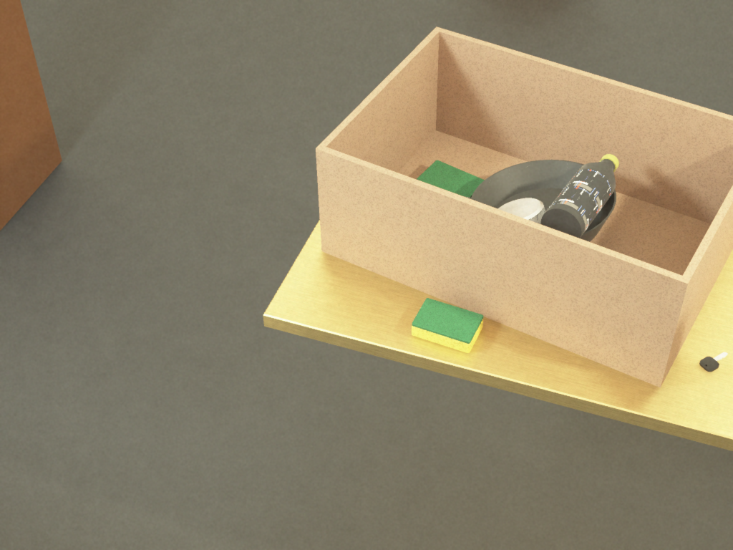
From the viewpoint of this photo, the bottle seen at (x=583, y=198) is 6 feet away.
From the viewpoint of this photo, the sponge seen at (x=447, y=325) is 6 feet away.
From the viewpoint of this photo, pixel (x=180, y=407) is 8 feet away.
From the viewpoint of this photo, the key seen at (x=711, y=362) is 6 feet away.
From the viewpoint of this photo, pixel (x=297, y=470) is 8 feet away.
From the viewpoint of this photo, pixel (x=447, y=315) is 6 feet away.
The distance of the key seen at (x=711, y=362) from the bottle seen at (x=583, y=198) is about 1 foot.
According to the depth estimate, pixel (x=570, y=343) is 6 feet from the camera.
